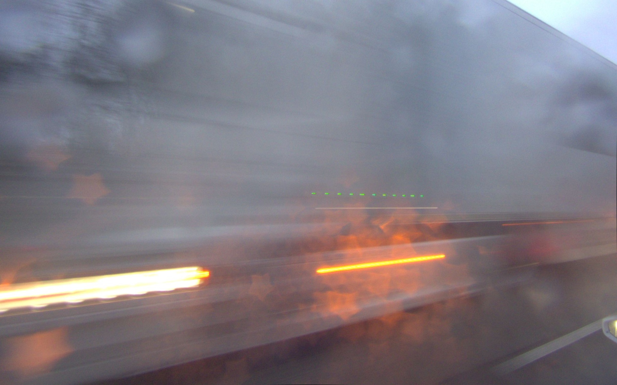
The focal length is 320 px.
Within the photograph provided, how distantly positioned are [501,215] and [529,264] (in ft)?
5.14

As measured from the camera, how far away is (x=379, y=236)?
3.29 metres

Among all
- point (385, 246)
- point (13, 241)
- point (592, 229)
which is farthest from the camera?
point (13, 241)

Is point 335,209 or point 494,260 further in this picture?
point 494,260

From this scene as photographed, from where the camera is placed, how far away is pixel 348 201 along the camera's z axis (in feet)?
10.3

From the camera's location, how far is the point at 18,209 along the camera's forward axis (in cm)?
783

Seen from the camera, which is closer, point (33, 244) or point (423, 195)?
point (423, 195)

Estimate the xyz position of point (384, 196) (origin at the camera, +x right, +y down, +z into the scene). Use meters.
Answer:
(0.78, 0.02, 3.35)

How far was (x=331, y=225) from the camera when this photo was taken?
10.1 ft

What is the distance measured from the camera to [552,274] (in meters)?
5.24

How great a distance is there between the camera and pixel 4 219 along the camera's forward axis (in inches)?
294

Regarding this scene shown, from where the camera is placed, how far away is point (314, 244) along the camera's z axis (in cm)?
292

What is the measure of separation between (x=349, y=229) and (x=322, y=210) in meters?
0.33

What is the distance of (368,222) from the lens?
10.7 feet

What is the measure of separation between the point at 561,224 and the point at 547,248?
71cm

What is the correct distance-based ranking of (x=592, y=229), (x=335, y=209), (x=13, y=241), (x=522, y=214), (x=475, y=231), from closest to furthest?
(x=335, y=209) < (x=475, y=231) < (x=522, y=214) < (x=592, y=229) < (x=13, y=241)

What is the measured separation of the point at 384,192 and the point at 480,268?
196 centimetres

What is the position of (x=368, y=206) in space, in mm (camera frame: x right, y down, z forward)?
(585, 116, 3226)

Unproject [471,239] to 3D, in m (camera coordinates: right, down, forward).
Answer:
(2.10, 0.56, 4.12)

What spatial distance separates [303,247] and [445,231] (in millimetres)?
2262

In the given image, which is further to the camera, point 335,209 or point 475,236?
point 475,236

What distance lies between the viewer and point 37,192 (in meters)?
8.68

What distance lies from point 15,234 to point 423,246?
871 cm
